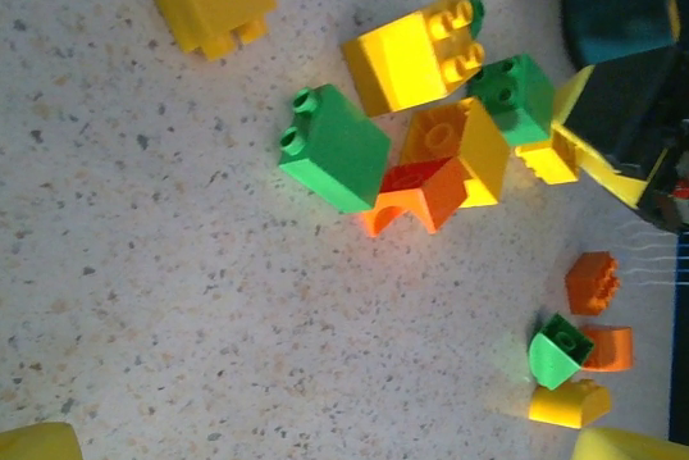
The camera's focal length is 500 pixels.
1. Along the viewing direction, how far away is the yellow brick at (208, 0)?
about 13.9 centimetres
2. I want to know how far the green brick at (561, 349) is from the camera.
about 31.5 centimetres
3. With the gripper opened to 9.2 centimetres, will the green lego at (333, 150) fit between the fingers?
yes
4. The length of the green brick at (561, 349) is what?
about 4.4 centimetres
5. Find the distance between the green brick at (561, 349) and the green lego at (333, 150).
about 22.5 centimetres
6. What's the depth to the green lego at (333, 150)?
about 17.4 centimetres
